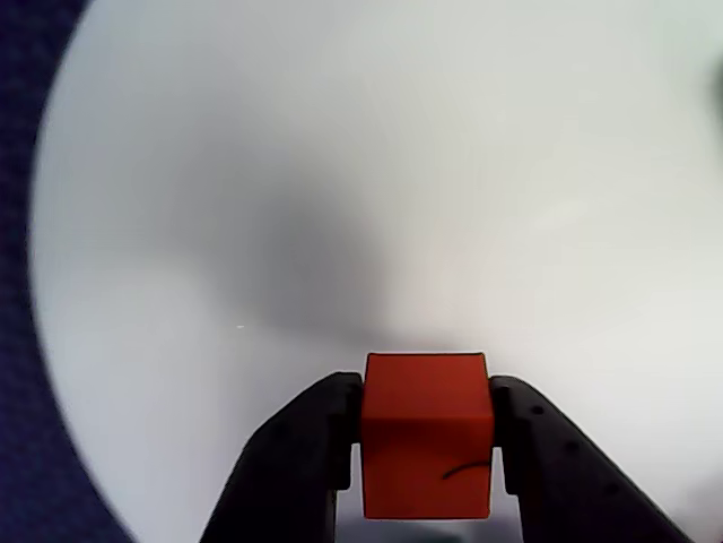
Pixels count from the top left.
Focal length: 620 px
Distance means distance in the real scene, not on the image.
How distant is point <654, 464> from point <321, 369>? About 91 mm
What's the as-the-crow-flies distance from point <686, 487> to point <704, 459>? About 11 mm
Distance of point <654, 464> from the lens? About 145 mm
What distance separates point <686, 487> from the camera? About 148 mm
